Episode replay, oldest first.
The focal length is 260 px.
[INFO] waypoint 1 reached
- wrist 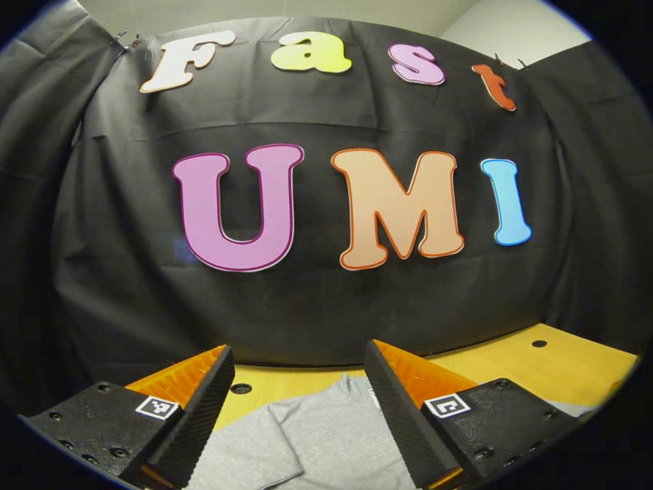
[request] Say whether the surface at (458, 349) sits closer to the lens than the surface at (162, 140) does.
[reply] no
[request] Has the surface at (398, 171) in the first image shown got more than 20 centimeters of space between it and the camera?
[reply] yes
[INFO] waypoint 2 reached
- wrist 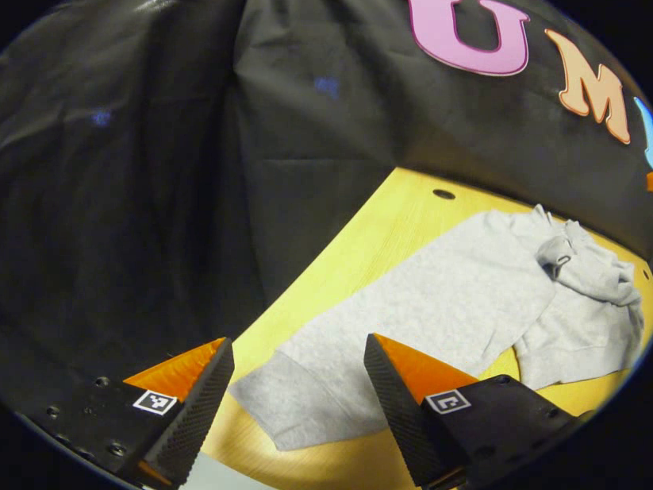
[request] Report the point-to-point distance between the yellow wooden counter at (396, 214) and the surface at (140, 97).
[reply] About 48.0 centimeters, straight-line.
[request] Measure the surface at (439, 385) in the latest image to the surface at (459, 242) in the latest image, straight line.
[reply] Straight line: 31.0 centimeters.
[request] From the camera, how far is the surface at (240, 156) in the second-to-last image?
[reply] 55.4 centimeters.
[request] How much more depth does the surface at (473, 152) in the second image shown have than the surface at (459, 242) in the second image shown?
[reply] The surface at (473, 152) in the second image shown is 16.5 centimeters farther back.
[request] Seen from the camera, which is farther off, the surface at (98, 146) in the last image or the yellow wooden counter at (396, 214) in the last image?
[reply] It's the yellow wooden counter at (396, 214) in the last image.
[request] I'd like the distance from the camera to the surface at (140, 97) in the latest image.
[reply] Looks like 24.0 centimeters.
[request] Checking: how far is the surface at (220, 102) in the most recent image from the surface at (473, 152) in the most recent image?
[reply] Straight line: 61.7 centimeters.
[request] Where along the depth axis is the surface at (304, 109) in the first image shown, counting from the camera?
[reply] Looks like 56.3 centimeters.
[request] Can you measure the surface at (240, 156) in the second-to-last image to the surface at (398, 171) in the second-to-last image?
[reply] They're about 38.4 centimeters apart.
